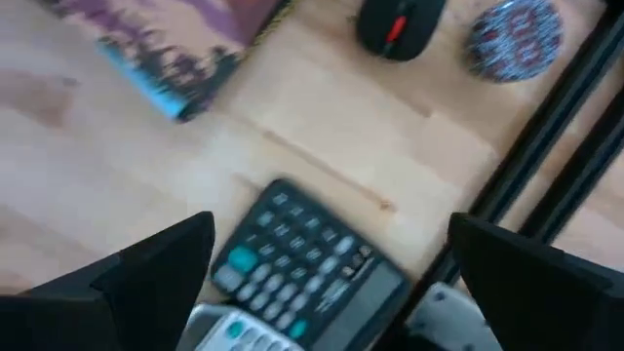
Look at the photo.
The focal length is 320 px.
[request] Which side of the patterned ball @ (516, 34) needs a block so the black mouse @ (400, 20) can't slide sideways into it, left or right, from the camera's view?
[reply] left
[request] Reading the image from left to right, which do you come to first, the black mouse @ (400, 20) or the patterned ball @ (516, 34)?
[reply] the black mouse
